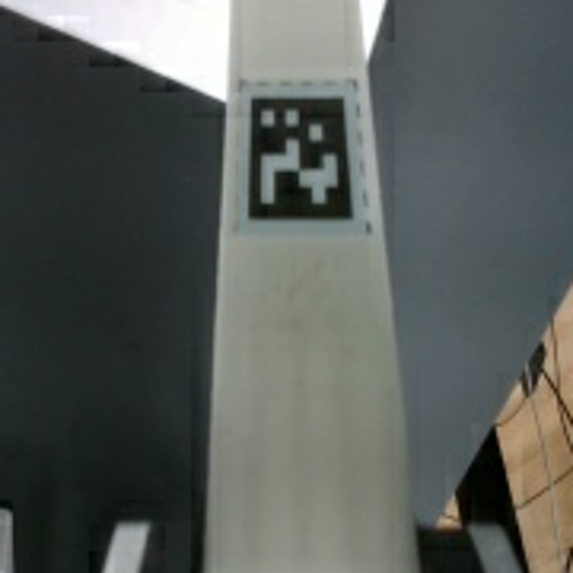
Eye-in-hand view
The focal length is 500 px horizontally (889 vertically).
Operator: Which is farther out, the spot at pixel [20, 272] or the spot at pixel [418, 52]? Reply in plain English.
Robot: Given the spot at pixel [20, 272] and the spot at pixel [418, 52], the farther one from the lens is the spot at pixel [20, 272].
